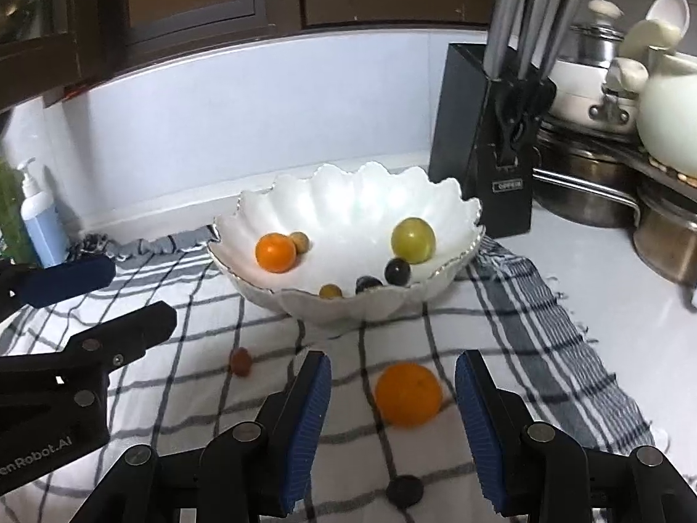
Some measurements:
Assuming grippers parked at each side edge of the image and the closer one picks things up, will the left gripper pick up the knife block seen at (484, 154)?
Answer: no
Would the knife block seen at (484, 154) have a bigger row number than the loose orange seen at (408, 395) in an image array where row 0 is the top?
Answer: no
Suppose we store range-from-camera for the loose orange seen at (408, 395) and the knife block seen at (484, 154). Which gets the maximum of the two ranges, the knife block seen at (484, 154) or the loose orange seen at (408, 395)?
Answer: the knife block
If you slide a card upward over the picture from the bottom, which of the small dark fruit seen at (405, 491) or the loose orange seen at (408, 395) disappears later?
Answer: the loose orange
In a selfie-style mirrored version of this photo, is the knife block seen at (484, 154) on the left side?
Answer: yes
